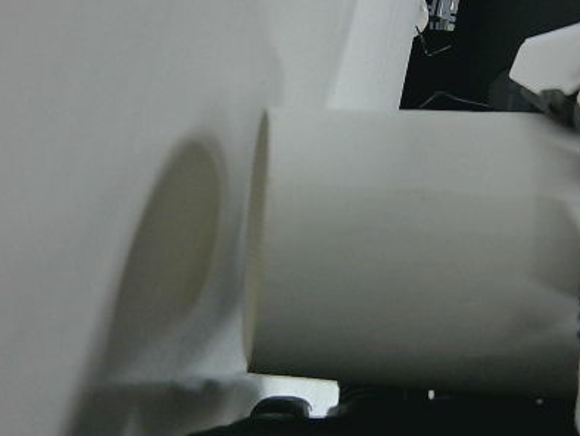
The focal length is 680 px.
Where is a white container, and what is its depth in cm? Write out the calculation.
Pixel: (414, 237)
Edges: (406, 385), (429, 112)
Apparent size = sqrt((429 - 406)^2 + (385 - 112)^2) = 274 px
Real size: about 4.7 cm
Depth = focal length * real size / apparent size = 680 * 4.7 / 274 = 11.7 cm
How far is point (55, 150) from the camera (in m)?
0.089
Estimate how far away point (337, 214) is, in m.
0.108
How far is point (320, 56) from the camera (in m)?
0.228
